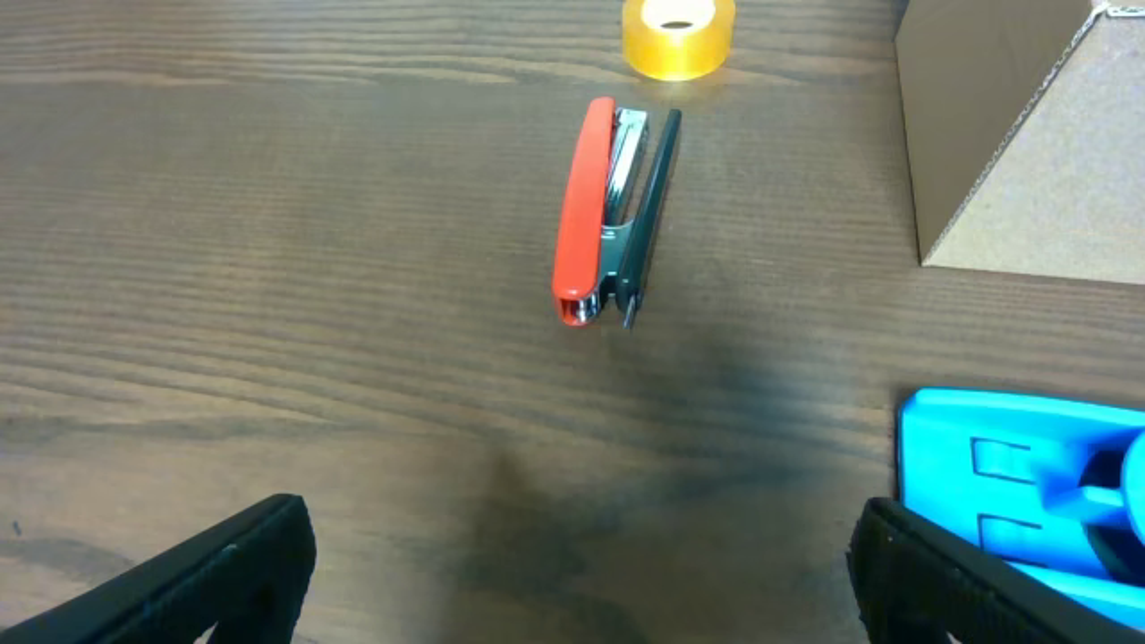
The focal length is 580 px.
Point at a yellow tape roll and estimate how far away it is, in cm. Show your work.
Pixel: (677, 29)
Opposite edges: (623, 40), (730, 40)
Span in pixels = 730 − 623 = 107 px
Actual span ≈ 5.0 cm
Depth = focal length × actual span ÷ span in pixels = 580 × 5.0 ÷ 107 = 27.1 cm
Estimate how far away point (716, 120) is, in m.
0.258
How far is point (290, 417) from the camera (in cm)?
20.6
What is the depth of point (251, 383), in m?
0.215
